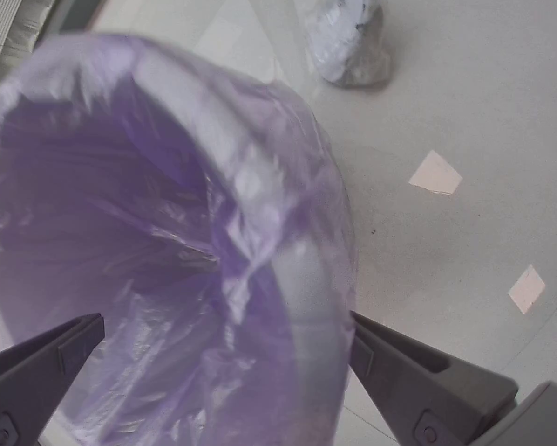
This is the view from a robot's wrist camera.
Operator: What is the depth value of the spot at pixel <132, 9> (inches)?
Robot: 10.1 in
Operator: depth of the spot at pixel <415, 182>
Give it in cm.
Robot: 26.4 cm
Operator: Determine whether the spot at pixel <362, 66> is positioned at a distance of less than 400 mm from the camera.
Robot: Yep
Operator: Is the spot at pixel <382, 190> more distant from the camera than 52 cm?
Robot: Nope
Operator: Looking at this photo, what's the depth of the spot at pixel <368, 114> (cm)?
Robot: 25.4 cm
